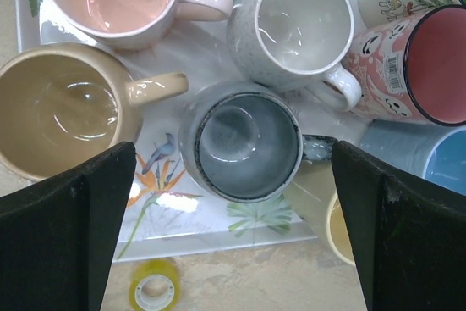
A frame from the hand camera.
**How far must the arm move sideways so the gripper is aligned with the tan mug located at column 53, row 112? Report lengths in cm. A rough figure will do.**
left 14cm

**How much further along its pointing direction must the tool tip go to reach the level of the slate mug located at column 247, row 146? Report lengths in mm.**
91mm

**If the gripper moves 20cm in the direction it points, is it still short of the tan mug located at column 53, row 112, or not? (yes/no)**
no

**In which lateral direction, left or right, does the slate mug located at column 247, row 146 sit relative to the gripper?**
right

